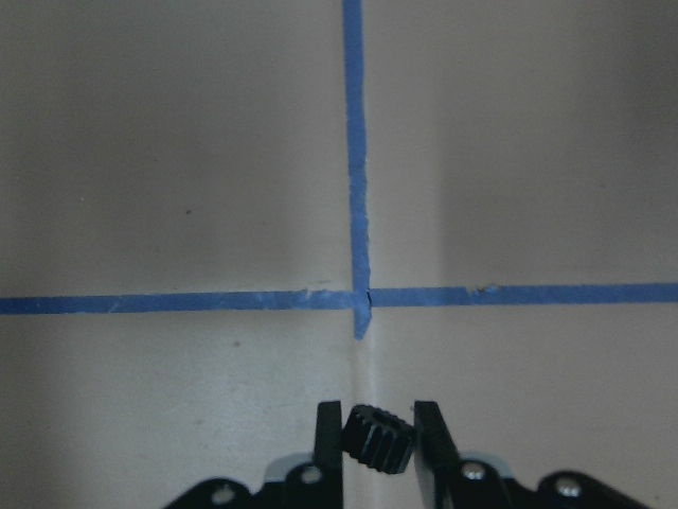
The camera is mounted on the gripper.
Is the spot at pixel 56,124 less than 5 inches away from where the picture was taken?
No
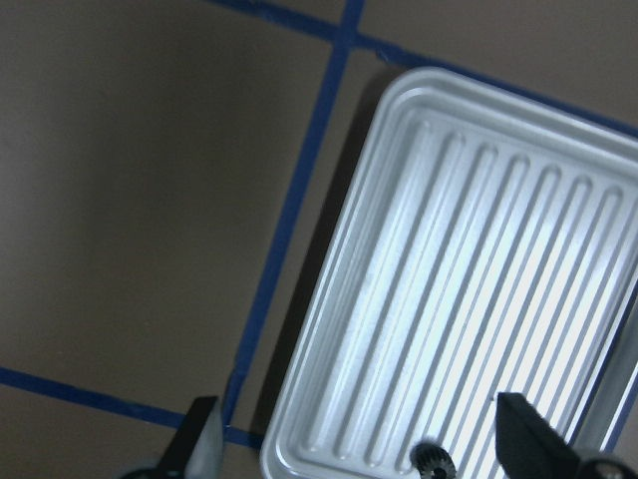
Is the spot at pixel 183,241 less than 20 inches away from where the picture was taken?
Yes
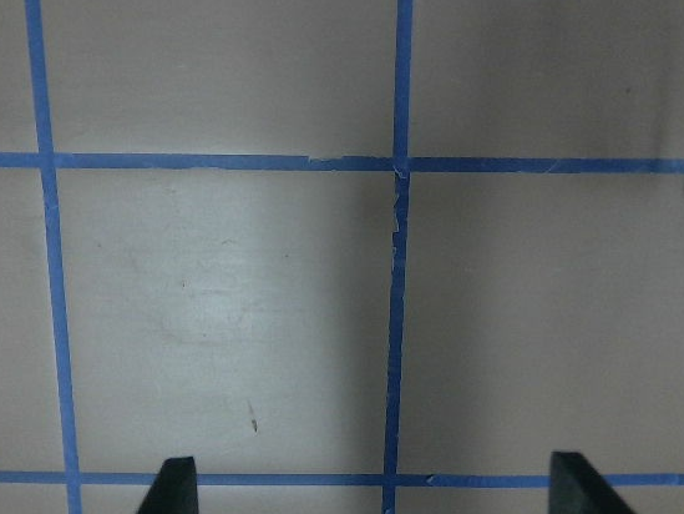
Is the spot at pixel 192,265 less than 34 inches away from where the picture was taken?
Yes
